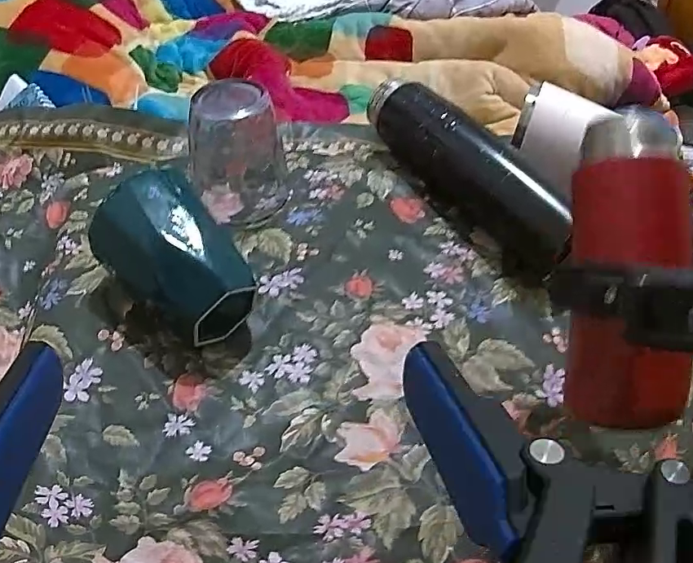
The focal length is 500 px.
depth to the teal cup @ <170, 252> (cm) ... 23.8
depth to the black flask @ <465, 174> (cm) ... 34.3
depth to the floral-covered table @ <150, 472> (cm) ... 21.5
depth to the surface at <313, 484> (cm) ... 22.7
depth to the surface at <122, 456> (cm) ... 21.7
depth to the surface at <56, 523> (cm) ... 18.6
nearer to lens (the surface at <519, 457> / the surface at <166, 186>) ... surface at <519, 457>
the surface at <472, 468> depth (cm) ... 8.8
